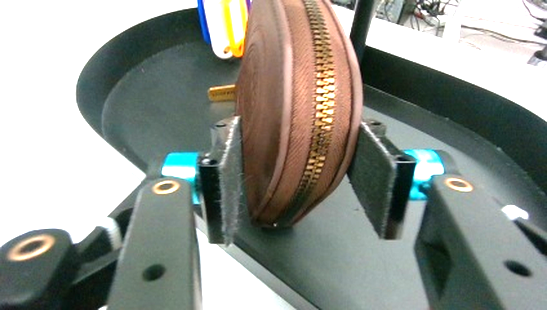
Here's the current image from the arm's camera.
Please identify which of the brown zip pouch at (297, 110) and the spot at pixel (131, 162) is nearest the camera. The brown zip pouch at (297, 110)
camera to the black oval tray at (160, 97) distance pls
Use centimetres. 20.2cm
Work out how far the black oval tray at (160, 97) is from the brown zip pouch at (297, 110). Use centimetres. 14.9cm
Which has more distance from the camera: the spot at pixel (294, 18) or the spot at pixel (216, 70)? The spot at pixel (216, 70)
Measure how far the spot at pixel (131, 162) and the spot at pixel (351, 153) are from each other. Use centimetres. 9.9cm
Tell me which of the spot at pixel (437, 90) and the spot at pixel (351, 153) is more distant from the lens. The spot at pixel (437, 90)
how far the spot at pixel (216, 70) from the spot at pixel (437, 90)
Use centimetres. 15.7cm
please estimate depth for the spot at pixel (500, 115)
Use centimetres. 15.6cm
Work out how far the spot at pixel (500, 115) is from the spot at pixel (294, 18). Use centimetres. 14.0cm
